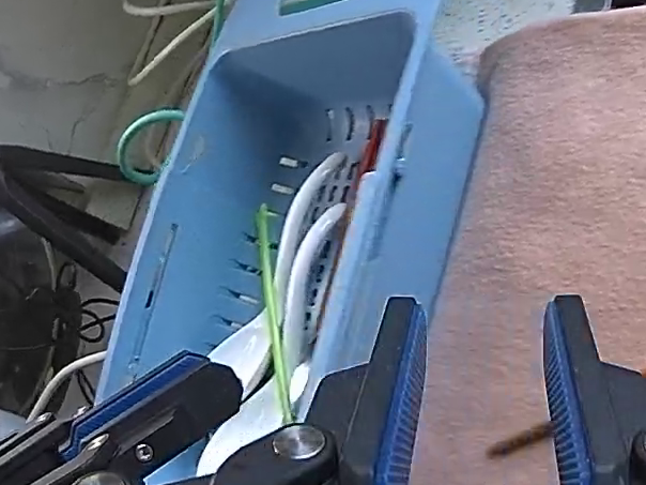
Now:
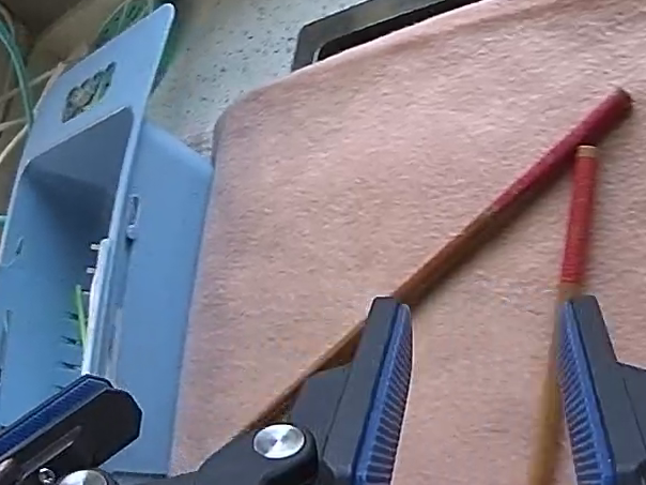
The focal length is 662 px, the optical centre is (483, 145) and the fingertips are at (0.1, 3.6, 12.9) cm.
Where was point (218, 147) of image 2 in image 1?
[494, 76]
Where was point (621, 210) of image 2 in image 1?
out of view
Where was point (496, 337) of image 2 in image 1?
out of view
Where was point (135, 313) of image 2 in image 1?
[388, 264]
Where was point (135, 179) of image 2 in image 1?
[414, 104]
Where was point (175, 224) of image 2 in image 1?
[445, 163]
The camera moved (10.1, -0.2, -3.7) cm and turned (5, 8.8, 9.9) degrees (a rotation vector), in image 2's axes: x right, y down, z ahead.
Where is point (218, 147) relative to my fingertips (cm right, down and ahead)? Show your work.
Match in image 1: (494, 76)
Lens distortion: too large to triangulate
Depth ~ 33.6 cm
Right of the camera ~ -14.3 cm
Down from the camera ~ 0.1 cm
From the fingertips = (right, down, depth) - fingertips = (-14.3, 0.1, 33.6) - (0.1, 3.6, 12.9) = (-14.4, -3.5, 20.7) cm
Between the fingers? no
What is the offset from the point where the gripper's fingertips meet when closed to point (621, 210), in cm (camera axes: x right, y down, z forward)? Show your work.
Match in image 1: out of view, so can't triangulate
Depth ~ 20.9 cm
Right of the camera = (x - centre x) * depth / focal length = (621 - 483) * 20.9 / 662 = 4.4 cm
Down from the camera = (y - centre y) * depth / focal length = (210 - 145) * 20.9 / 662 = 2.1 cm
From the fingertips = (right, down, depth) - fingertips = (4.4, 2.1, 20.9) - (0.1, 3.6, 12.9) = (4.3, -1.5, 8.0) cm
Between the fingers? no
